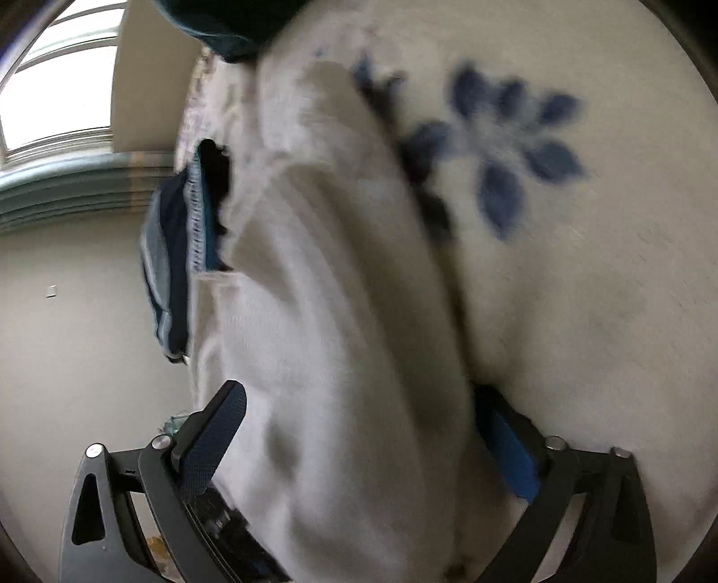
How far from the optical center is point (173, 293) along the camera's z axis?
12.06 inches

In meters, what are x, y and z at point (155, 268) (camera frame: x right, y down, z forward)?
(-0.296, -0.060, 0.335)

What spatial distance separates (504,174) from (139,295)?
2253 mm

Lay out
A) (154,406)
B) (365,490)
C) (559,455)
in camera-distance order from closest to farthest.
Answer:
(559,455) → (365,490) → (154,406)

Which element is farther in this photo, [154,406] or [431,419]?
[154,406]

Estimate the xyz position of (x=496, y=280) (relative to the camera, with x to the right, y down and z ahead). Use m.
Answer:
(0.045, -0.009, 0.078)

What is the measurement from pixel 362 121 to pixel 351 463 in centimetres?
12.1

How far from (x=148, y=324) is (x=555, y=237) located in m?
2.208

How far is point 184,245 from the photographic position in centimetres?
28.2

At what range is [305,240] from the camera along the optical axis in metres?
0.085

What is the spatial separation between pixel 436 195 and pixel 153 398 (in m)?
2.005

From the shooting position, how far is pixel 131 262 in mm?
1596

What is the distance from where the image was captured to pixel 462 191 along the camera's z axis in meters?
0.081

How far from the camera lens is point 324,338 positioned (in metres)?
0.083

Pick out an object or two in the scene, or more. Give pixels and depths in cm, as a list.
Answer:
- knit garment [341,358]: 8.1 cm

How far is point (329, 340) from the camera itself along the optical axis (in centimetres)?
8.2

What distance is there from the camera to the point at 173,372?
159.2 centimetres

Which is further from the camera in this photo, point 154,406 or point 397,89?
point 154,406
